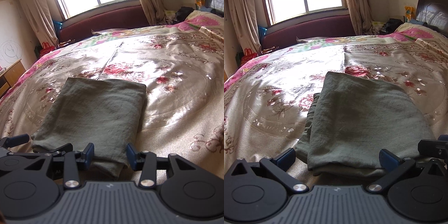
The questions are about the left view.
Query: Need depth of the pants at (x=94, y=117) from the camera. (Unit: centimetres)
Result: That's 25.1 cm.
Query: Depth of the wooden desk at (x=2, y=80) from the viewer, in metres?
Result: Depth: 1.110 m.
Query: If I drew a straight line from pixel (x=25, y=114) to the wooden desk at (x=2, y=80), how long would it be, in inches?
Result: I get 51.5 in.
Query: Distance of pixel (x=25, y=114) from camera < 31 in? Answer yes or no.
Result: yes
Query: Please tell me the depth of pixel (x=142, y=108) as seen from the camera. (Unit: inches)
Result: 11.0 in.
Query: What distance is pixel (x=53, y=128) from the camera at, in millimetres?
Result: About 241 mm.
